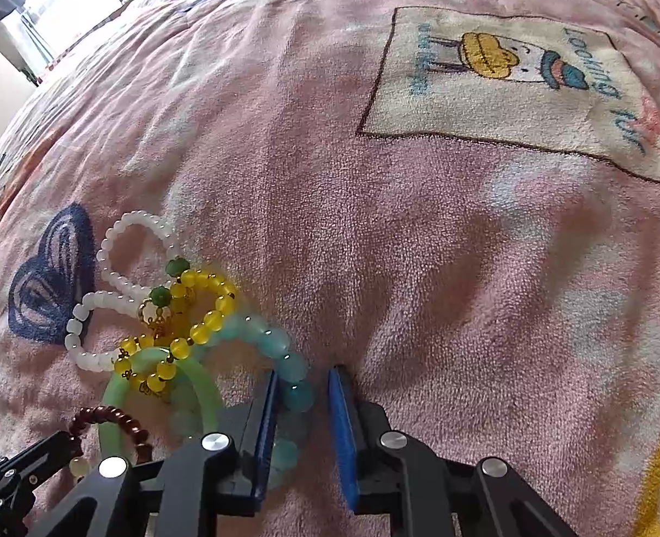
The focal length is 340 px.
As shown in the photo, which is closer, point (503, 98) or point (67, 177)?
point (503, 98)

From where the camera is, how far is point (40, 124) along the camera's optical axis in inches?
14.91

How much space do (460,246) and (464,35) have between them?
169mm

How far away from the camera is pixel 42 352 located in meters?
0.15

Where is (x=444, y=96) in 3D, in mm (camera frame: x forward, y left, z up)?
(144, -57, 85)

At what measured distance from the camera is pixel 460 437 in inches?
3.42

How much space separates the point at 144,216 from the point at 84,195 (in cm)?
8.2

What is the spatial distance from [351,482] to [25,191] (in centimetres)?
41.3

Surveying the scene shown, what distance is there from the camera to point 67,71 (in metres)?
0.55

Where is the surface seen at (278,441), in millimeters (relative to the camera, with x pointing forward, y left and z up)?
(105, 17, -60)

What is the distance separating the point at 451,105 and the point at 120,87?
0.37 metres

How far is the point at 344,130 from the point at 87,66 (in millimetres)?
673

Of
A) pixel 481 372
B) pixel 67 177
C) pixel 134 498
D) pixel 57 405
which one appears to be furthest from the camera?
pixel 67 177

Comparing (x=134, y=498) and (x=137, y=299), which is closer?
(x=134, y=498)

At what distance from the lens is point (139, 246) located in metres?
0.16

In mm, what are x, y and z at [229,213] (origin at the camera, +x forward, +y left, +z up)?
(144, 45, 25)

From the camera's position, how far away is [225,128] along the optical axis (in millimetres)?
171

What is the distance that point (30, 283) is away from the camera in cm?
17.7

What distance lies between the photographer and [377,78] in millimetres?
161

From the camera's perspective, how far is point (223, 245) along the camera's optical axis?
5.55 inches

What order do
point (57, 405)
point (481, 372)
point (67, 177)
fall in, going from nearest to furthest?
point (481, 372) < point (57, 405) < point (67, 177)

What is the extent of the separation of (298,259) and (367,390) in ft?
0.18
